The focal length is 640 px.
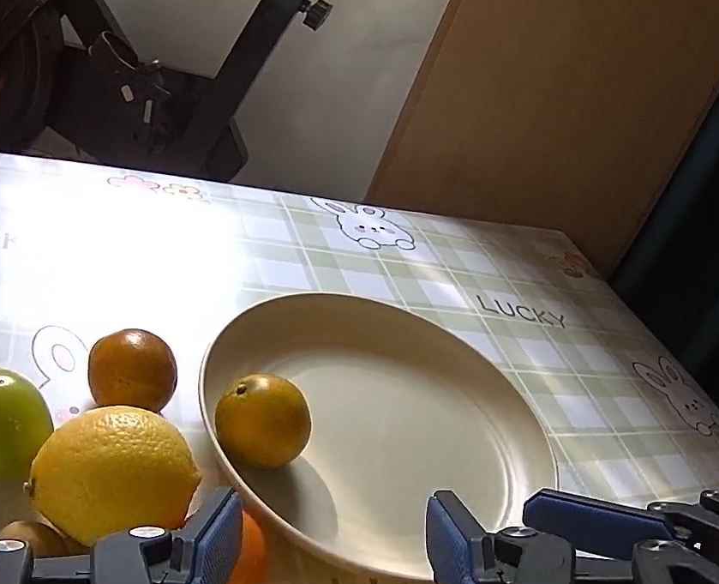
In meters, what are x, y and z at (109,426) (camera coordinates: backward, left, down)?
(-0.213, 0.089, 0.047)

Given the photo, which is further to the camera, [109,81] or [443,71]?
[109,81]

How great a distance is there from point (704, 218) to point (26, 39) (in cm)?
111.4

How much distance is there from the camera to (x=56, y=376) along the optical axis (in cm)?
28.9

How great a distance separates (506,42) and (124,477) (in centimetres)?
59.6

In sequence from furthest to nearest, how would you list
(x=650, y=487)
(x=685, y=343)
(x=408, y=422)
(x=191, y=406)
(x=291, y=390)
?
(x=685, y=343), (x=650, y=487), (x=408, y=422), (x=191, y=406), (x=291, y=390)

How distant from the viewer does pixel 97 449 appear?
205mm

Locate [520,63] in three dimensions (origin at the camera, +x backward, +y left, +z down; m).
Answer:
(-0.647, -0.174, -0.248)

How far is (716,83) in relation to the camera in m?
0.61

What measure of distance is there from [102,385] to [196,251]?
0.566 ft

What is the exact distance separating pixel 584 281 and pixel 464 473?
362mm

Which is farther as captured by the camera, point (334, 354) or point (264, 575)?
point (334, 354)

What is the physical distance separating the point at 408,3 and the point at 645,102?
73.9 centimetres

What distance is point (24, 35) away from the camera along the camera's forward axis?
0.99m

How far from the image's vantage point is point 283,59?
1.32m

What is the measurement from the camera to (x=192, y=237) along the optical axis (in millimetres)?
435

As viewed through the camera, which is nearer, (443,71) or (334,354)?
(334,354)

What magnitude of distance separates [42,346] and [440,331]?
0.23m

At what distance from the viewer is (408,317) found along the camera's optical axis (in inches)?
15.64

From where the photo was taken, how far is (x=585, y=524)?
0.19 metres

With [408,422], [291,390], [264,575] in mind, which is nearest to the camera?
[264,575]

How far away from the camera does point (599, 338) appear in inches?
21.21

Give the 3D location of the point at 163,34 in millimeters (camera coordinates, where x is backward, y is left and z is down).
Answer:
(-1283, 420, -572)
